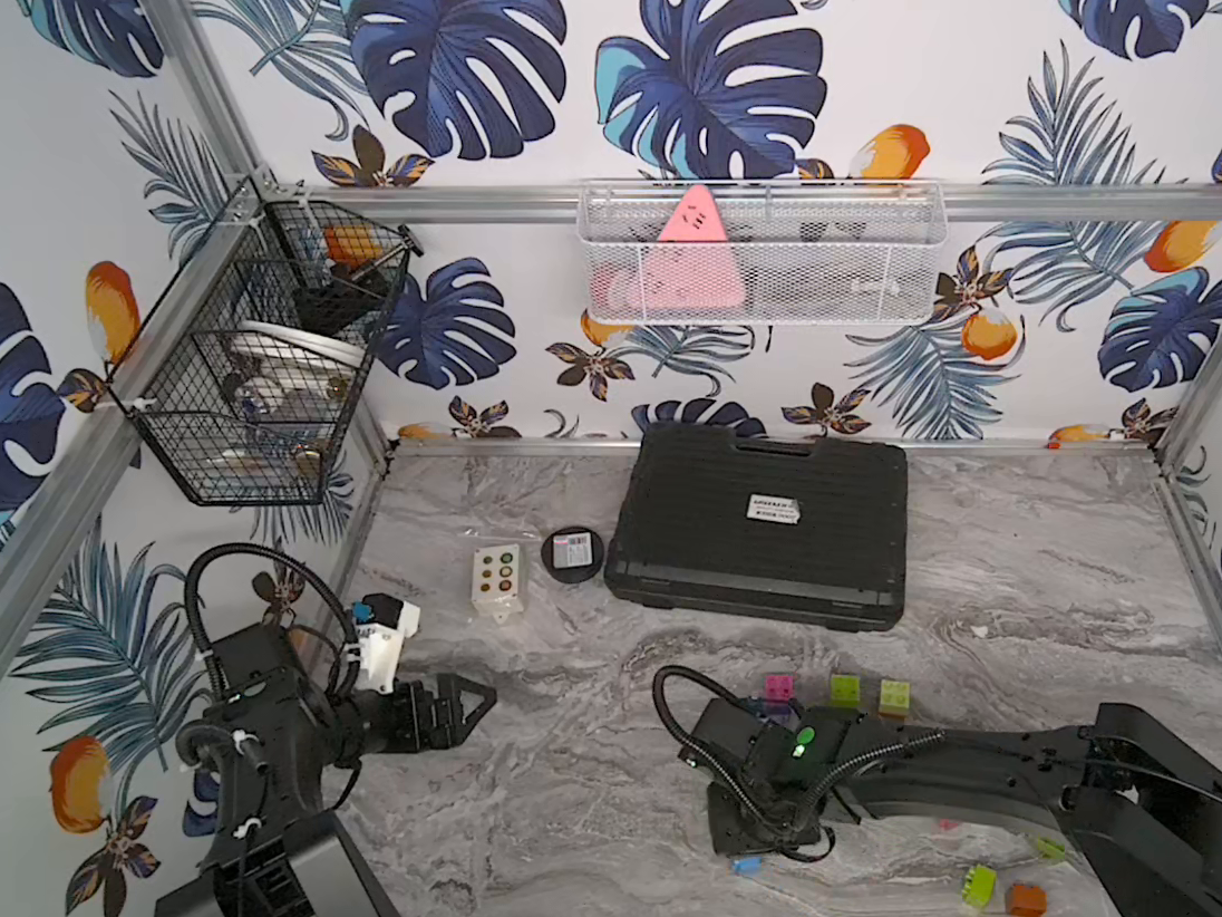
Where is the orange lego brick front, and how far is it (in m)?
(1024, 900), 0.837 m
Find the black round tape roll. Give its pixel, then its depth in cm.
(572, 556), 109.0 cm
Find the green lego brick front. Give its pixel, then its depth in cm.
(979, 886), 82.6 cm
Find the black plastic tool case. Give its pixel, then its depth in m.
(698, 507), 1.069 m
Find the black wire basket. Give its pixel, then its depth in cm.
(248, 392), 84.7 cm
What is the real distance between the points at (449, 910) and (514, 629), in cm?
33.4
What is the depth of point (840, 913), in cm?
83.5
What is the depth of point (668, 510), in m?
1.069
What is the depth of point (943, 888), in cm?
85.0
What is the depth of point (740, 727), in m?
0.685
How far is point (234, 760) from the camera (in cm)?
54.2
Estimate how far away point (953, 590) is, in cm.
108.6
